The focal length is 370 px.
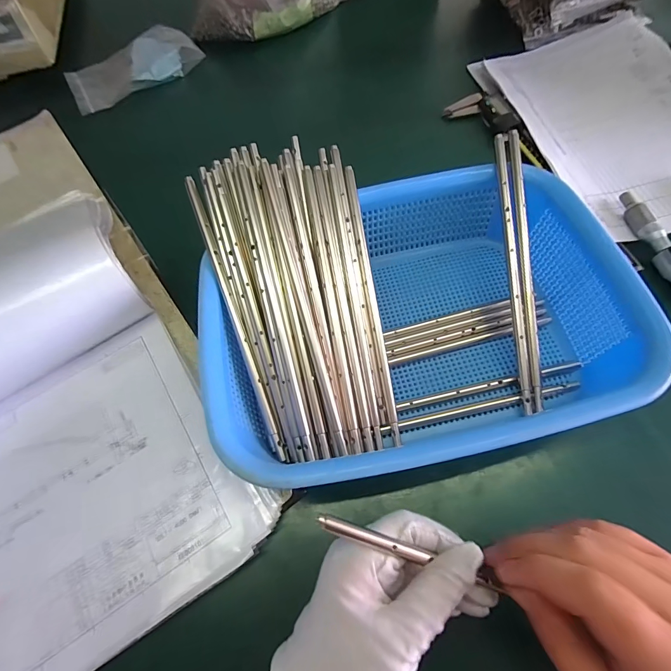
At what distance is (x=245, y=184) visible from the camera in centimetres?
27.2

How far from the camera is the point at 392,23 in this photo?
2.058 feet

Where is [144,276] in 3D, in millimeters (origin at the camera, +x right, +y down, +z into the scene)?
(-188, -58, 367)

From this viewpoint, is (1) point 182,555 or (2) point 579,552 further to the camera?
(1) point 182,555

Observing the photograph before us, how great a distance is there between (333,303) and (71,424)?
0.747 ft

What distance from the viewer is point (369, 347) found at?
0.280 metres

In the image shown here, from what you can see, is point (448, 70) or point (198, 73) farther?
point (448, 70)

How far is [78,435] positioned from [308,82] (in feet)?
2.128

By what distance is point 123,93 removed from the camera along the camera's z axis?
48.8 cm

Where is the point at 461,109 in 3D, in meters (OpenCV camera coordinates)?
(0.147, -0.265, 0.436)

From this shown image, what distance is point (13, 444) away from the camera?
288mm

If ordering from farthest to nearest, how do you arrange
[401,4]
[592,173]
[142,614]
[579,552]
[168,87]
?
[401,4]
[168,87]
[592,173]
[142,614]
[579,552]

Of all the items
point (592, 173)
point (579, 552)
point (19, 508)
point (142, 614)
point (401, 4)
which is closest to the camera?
point (579, 552)

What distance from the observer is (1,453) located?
286 millimetres

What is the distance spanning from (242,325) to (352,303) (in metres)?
0.083

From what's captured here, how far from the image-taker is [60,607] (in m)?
0.237

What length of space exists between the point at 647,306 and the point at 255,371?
26.1 centimetres

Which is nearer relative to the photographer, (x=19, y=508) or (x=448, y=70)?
(x=19, y=508)

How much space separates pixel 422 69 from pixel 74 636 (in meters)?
0.856

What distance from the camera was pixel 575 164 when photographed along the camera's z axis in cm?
38.4

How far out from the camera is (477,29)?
1.999 feet

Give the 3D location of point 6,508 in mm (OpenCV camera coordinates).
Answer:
(-238, 125, 269)

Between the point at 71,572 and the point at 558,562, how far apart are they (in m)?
0.290
